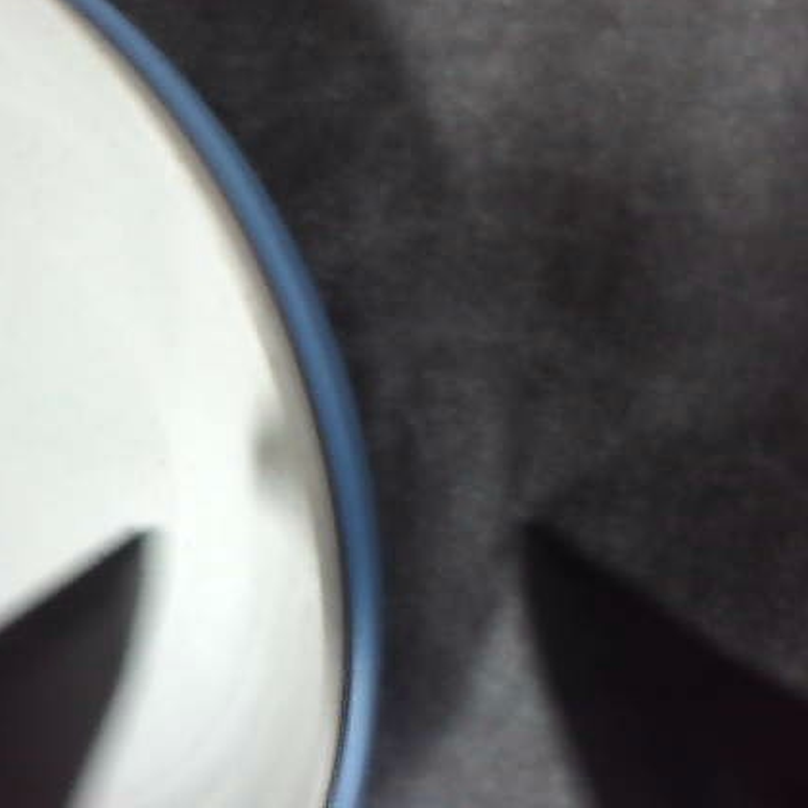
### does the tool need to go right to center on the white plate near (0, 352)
no

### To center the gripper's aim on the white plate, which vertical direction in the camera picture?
up

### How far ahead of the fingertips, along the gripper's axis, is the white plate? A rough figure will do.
43 millimeters

